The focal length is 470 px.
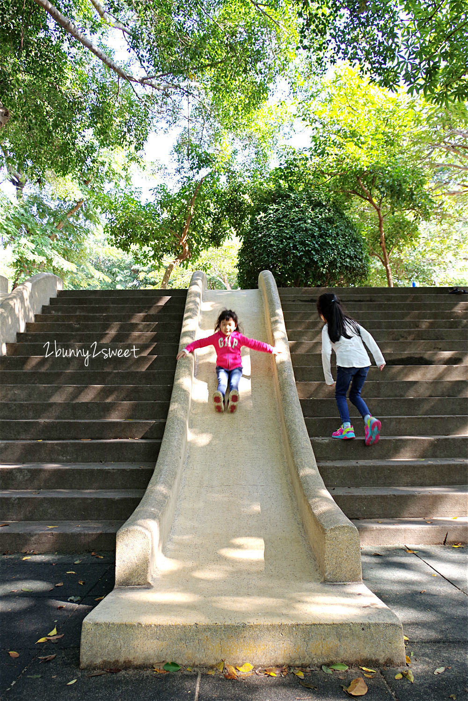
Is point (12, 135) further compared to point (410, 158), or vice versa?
point (410, 158)

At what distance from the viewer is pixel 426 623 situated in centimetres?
272

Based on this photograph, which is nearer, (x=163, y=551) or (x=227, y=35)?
(x=163, y=551)

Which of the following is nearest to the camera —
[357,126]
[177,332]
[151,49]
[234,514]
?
[234,514]

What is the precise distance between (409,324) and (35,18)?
9.59 meters

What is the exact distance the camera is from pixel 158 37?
34.8 ft

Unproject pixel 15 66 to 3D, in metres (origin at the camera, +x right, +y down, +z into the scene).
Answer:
(-4.59, -5.98, 9.88)

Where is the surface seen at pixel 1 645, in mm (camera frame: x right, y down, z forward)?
(-1271, 1610, 2566)

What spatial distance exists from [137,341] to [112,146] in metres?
9.43

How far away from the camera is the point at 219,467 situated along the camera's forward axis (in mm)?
4449

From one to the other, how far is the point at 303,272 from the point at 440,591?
8253 mm

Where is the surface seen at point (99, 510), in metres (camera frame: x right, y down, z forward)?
(-1.18, 1.41, 4.13)

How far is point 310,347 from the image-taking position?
22.0ft

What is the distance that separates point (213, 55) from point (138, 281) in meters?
30.3

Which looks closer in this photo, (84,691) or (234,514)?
(84,691)

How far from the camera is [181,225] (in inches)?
611

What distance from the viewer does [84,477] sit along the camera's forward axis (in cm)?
446

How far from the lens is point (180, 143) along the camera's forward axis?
15.4 m

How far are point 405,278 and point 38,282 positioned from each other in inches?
937

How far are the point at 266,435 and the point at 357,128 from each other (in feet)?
38.3

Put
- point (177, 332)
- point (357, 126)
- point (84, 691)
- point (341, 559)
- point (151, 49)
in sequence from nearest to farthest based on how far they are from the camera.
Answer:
1. point (84, 691)
2. point (341, 559)
3. point (177, 332)
4. point (151, 49)
5. point (357, 126)

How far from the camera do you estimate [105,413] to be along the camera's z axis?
541cm

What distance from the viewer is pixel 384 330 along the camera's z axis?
7211mm
